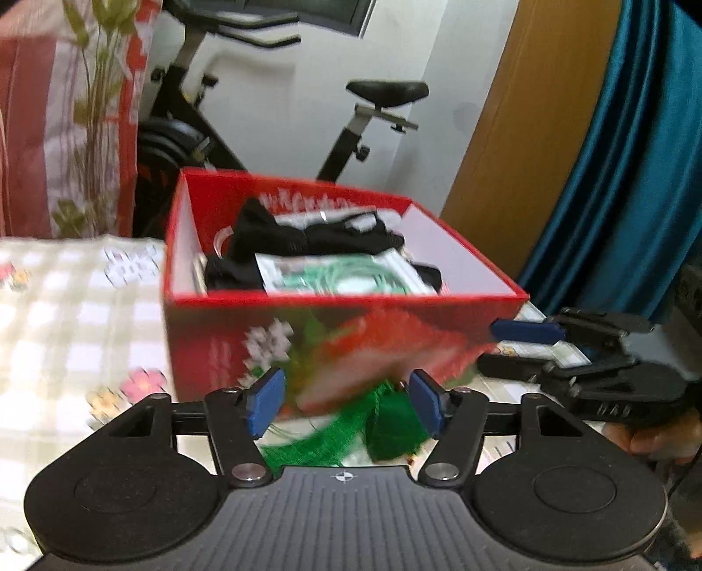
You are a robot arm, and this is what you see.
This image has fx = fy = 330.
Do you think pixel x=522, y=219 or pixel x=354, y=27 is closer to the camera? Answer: Pixel x=522, y=219 sits closer.
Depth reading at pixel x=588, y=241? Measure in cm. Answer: Maybe 67.1 centimetres.
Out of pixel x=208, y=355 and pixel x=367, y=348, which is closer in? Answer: Closer: pixel x=208, y=355
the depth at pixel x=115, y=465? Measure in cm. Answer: 5.0 centimetres, roughly.
